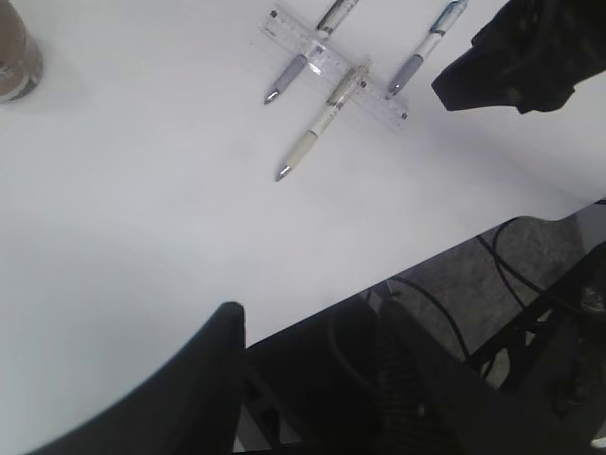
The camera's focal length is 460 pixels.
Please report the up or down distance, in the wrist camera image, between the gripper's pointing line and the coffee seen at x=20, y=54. Roughly 5.9 centimetres up.
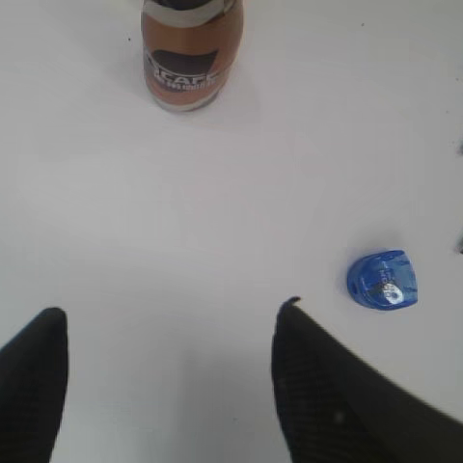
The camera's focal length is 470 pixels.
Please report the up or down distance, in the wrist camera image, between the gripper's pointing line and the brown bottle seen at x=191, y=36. Roughly 7.1 centimetres up.
